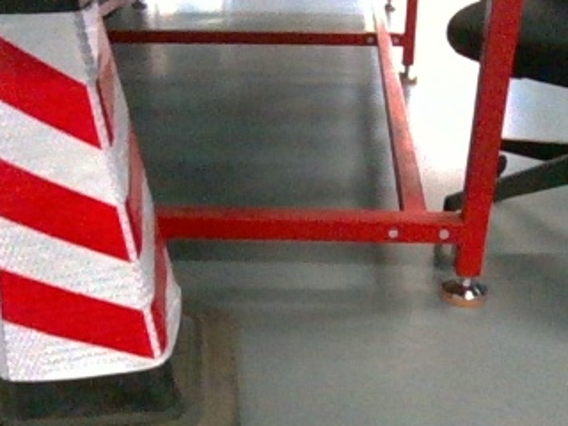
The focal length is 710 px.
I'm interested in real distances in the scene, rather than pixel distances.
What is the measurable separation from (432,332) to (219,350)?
343mm

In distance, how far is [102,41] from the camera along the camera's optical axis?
82.5cm

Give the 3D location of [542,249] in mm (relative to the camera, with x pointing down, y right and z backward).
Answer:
(72, 505, -1374)

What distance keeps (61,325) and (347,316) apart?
19.17 inches

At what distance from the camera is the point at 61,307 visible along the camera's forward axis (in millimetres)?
839

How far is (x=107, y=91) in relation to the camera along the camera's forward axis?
0.822 metres

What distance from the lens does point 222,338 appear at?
106.6 centimetres

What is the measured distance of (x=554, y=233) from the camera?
56.35 inches

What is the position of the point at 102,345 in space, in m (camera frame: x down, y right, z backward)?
(0.161, -0.219, -0.857)

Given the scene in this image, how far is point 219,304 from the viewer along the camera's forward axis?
1206mm

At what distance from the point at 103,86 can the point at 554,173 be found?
2.953 ft

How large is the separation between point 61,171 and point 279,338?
0.464 m

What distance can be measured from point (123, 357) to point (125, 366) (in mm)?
12

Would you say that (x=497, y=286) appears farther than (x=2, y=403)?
Yes

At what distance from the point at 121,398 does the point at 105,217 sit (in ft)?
0.775

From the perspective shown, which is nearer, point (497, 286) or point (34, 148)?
point (34, 148)

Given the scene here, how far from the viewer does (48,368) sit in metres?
0.857

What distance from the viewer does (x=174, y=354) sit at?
0.942m

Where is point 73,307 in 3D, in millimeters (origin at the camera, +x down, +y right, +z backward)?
(113, -246, -841)

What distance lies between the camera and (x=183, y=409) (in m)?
0.911
